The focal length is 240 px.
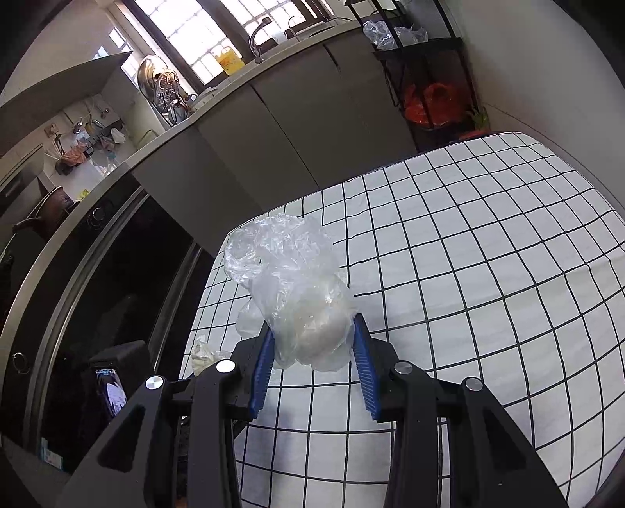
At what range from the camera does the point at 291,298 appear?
0.112 m

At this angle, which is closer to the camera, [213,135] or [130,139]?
[213,135]

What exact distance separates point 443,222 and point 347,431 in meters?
0.247

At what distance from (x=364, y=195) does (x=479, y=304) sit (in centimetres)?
24.5

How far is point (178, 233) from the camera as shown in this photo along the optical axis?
75.1 centimetres

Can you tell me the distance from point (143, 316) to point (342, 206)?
2.011 feet

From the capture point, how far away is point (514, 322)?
149 mm

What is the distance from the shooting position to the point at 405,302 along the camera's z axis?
8.73 inches

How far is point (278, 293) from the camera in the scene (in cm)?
11.6

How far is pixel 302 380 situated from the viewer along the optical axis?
22.5cm

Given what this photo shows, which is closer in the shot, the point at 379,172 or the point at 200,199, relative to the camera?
the point at 379,172

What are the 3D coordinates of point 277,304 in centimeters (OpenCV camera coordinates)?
(-1.7, 1.8, 11.2)

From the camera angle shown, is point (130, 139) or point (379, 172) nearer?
point (379, 172)

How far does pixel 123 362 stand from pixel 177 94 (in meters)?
1.781

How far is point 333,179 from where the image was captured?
114.4cm

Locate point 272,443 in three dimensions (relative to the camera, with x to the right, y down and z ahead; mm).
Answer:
(-41, 177, 190)

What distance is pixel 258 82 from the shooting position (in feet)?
2.553
